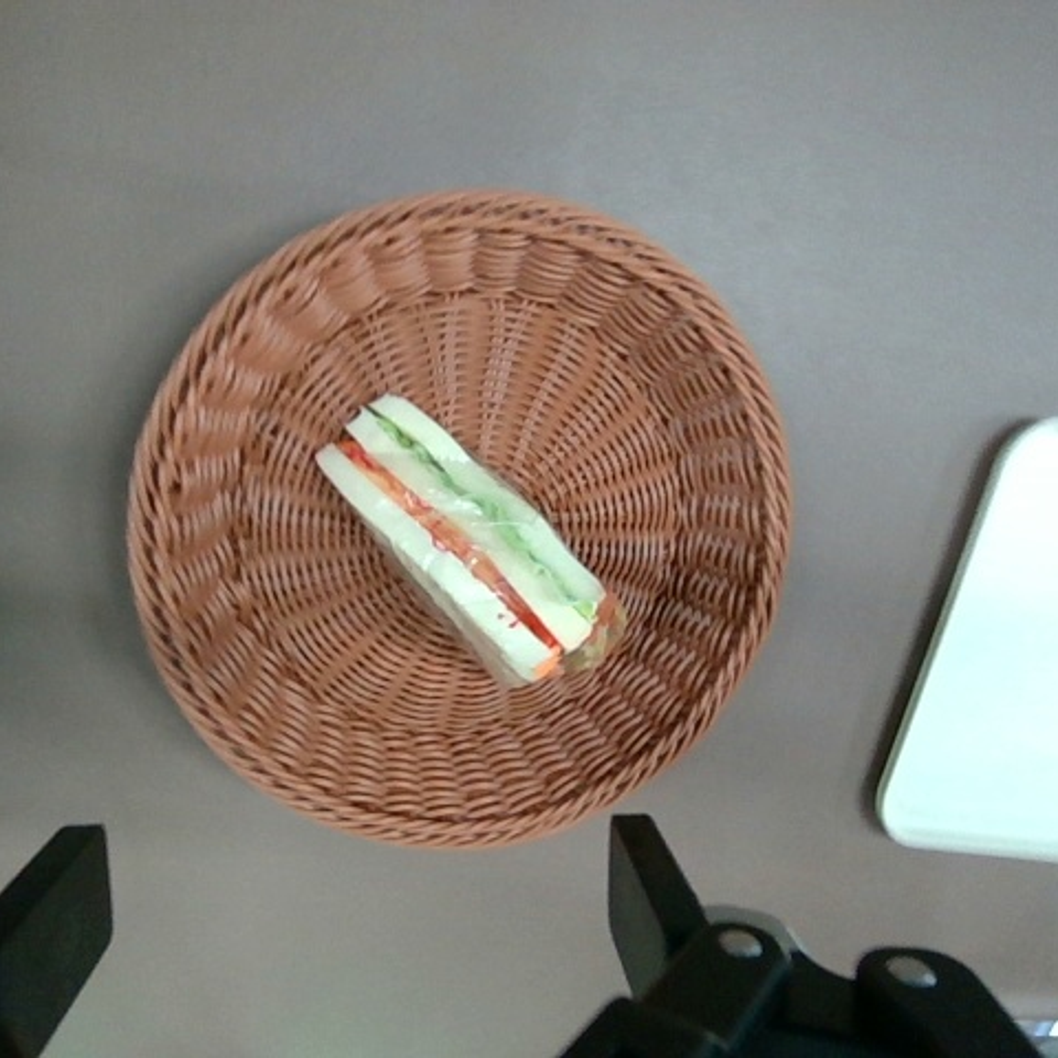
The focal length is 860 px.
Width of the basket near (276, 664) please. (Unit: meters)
~0.291 meters.

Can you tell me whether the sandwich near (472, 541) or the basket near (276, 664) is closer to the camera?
The sandwich.

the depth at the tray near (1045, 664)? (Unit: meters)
~0.516 meters.

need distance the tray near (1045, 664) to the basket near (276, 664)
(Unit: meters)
~0.455 meters.

